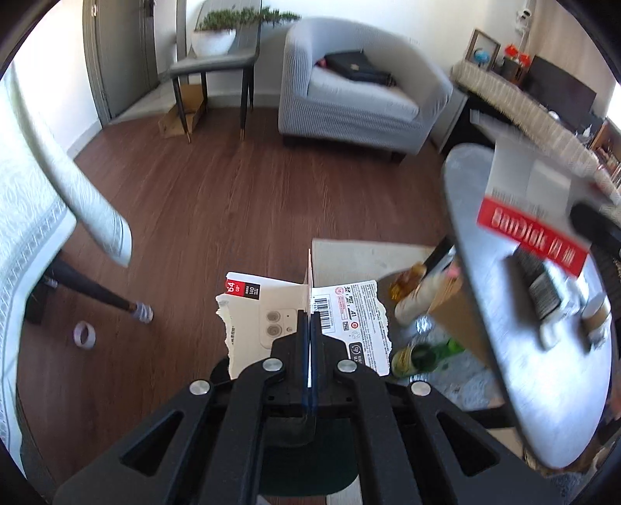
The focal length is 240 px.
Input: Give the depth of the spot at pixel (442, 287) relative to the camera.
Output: That's 30.9 centimetres.
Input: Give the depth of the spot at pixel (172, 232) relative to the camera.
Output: That's 71.7 centimetres.
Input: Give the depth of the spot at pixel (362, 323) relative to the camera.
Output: That's 14.5 centimetres.
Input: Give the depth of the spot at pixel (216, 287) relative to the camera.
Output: That's 64.1 centimetres.
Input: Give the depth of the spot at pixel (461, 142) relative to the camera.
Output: That's 120.6 centimetres.
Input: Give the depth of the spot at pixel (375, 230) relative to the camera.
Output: That's 83.4 centimetres.
